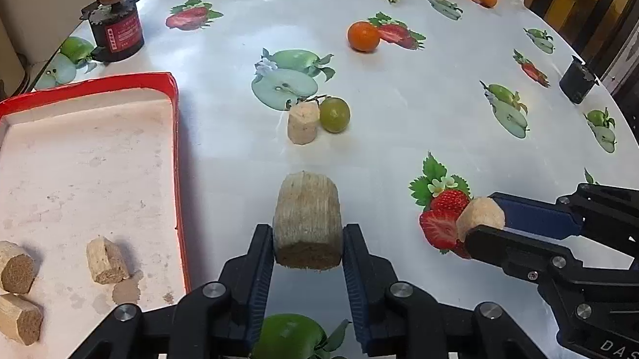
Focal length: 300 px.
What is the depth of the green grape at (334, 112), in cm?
25.0
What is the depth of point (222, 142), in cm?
23.1
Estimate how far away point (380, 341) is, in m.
0.066
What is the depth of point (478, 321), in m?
0.061
